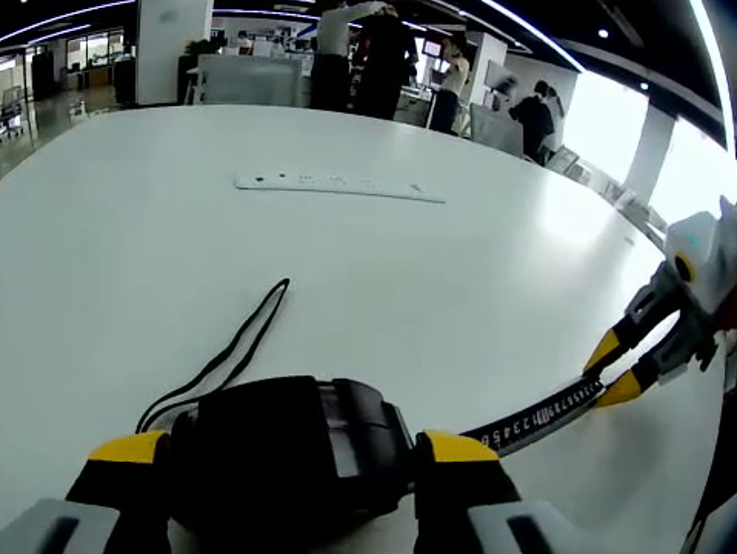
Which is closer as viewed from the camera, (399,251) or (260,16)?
(399,251)

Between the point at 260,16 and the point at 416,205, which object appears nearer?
the point at 416,205

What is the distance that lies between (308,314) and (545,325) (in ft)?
0.765

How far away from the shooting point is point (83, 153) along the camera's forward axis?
35.6 cm

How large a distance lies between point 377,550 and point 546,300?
1.008 ft

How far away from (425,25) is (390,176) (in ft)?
22.346

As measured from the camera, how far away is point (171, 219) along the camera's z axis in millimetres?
265

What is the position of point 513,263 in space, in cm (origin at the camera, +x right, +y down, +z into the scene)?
(17.8, -1.7, 37.0)

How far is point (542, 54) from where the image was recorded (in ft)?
15.095

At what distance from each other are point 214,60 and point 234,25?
501.8 centimetres

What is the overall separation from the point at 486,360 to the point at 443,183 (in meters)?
0.381

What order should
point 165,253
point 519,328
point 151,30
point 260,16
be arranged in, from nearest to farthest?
point 165,253, point 519,328, point 151,30, point 260,16

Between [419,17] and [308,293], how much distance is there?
7.285 m

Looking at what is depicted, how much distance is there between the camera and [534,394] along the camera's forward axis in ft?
0.705

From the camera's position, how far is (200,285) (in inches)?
8.31

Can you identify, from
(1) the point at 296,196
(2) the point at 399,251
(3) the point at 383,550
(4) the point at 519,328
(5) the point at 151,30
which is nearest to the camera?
(3) the point at 383,550

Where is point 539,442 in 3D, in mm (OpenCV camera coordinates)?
(124, 110, 182)

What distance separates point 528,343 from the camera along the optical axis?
25.9cm

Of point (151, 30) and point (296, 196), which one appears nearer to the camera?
point (296, 196)

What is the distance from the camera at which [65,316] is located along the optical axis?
14.9 cm

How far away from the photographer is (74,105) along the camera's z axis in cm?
268.6

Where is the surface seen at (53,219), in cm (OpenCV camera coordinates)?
(-32.6, -6.7, 21.6)

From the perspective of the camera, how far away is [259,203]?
324mm
